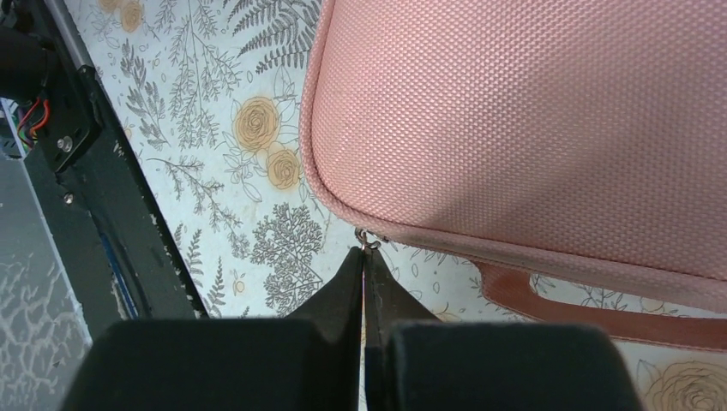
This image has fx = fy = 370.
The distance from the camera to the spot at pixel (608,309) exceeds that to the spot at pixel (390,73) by 2.3 inches.
